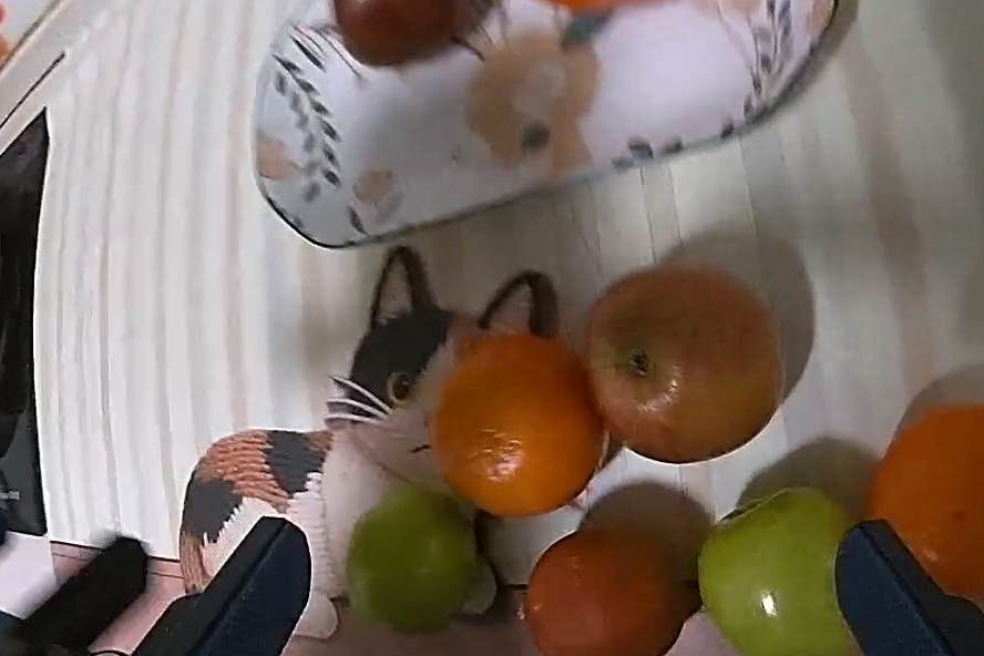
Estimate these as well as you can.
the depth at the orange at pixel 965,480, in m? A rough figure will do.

approx. 0.17 m

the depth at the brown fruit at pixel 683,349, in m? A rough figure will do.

approx. 0.19 m

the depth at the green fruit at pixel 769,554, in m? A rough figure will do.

approx. 0.19 m

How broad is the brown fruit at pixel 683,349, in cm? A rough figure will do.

approx. 6 cm

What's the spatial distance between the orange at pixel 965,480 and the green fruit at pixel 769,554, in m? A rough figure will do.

approx. 0.06 m

